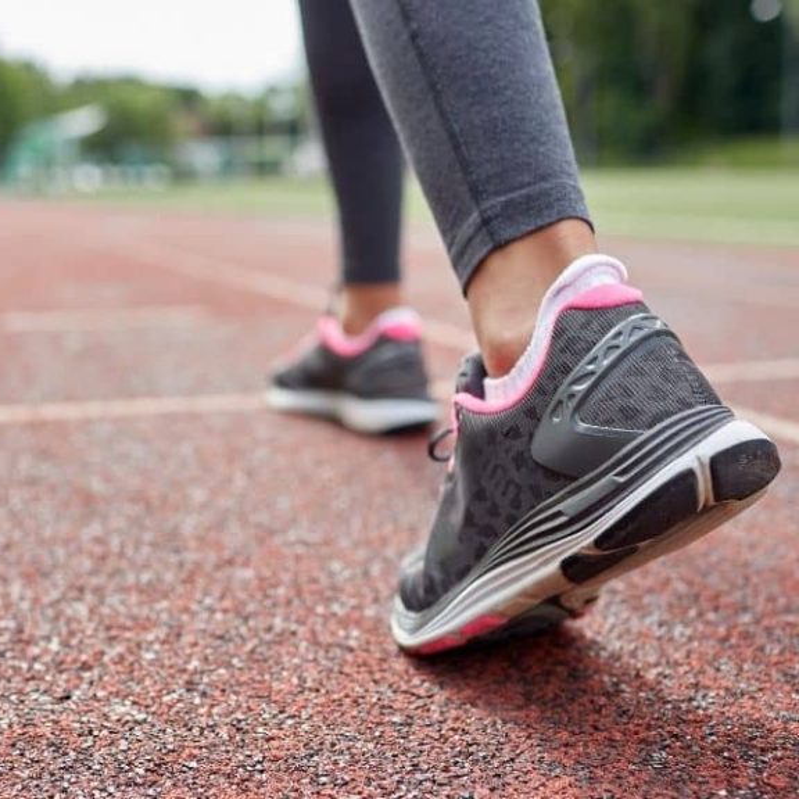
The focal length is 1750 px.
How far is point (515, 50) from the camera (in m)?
0.954
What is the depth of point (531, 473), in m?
0.925
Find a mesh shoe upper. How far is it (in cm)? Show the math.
Location: (511, 433)
Opposite edges: (400, 586), (663, 336)
Size in the image = √((663 − 400)² + (586 − 336)²) = 363 px
Actual size ≈ 19.3 cm
Depth = focal length × actual size / size in the image = 1750 × 19.3 / 363 = 93.0 cm
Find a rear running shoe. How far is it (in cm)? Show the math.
Location: (574, 470)
Opposite edges: (408, 651), (685, 354)
Size in the image = √((685 − 408)² + (651 − 354)²) = 406 px
Actual size ≈ 21.0 cm
Depth = focal length × actual size / size in the image = 1750 × 21.0 / 406 = 90.5 cm
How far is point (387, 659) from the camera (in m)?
1.009
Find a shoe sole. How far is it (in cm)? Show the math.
Location: (599, 534)
Opposite edges: (402, 648), (766, 437)
Size in the image = √((766 − 402)² + (648 − 437)²) = 421 px
Actual size ≈ 21.1 cm
Depth = focal length × actual size / size in the image = 1750 × 21.1 / 421 = 87.7 cm
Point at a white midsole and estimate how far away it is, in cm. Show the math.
Location: (547, 559)
Opposite edges: (400, 645), (766, 437)
Size in the image = √((766 − 400)² + (645 − 437)²) = 421 px
Actual size ≈ 22.3 cm
Depth = focal length × actual size / size in the image = 1750 × 22.3 / 421 = 92.7 cm
